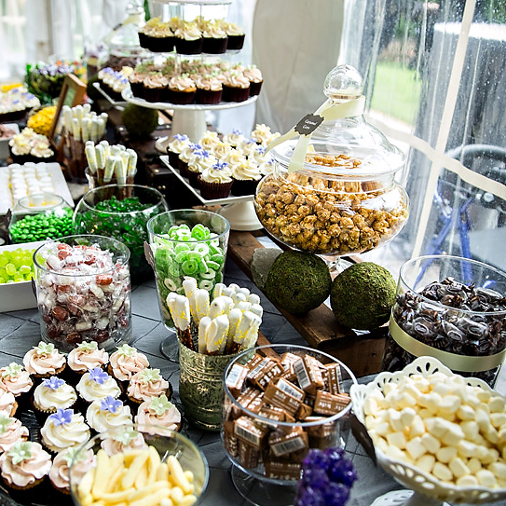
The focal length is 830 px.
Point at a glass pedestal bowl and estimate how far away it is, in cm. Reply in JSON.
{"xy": [272, 436], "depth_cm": 91.5}
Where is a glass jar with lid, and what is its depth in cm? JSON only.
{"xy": [335, 178], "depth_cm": 122.8}
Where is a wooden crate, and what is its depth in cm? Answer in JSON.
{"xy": [321, 321], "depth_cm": 122.7}
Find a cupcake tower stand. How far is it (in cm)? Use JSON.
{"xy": [198, 128], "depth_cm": 181.7}
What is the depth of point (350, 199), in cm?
122.4
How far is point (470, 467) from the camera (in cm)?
85.3
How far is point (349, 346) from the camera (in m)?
1.198
